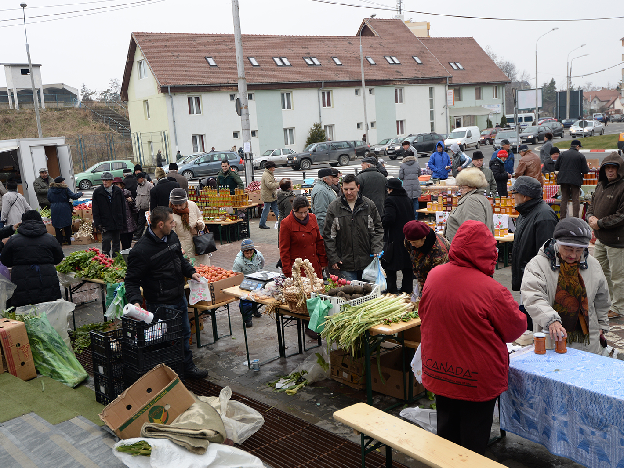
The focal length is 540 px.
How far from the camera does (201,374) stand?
19.4 ft

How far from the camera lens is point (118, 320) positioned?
7237 millimetres

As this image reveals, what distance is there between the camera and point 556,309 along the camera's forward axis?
4.06m

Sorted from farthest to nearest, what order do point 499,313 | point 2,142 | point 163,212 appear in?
point 2,142, point 163,212, point 499,313

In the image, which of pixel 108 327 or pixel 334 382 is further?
pixel 108 327

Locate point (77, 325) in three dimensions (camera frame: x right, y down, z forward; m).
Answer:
(-3.54, 1.38, 8.19)

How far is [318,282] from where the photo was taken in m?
5.46

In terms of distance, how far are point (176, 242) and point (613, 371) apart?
165 inches

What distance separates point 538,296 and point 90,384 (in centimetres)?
478

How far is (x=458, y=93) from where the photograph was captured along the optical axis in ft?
163

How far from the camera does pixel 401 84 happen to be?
43.8 meters

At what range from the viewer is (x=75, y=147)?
3851cm

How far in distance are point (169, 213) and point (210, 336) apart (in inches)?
95.8

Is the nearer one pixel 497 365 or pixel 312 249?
pixel 497 365

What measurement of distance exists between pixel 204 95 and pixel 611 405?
116ft

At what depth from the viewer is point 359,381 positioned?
5.31m

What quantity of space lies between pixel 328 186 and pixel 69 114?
142 ft

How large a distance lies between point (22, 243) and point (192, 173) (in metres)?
23.2

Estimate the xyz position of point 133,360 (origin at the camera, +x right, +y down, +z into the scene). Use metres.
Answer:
(-1.61, 1.14, 4.90)

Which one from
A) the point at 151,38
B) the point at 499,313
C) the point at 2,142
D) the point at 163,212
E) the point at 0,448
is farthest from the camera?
the point at 151,38

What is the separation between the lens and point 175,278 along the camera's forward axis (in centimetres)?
563

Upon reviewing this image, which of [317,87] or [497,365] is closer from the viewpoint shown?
[497,365]

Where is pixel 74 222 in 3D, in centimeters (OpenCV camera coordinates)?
(-659, -32, 1502)
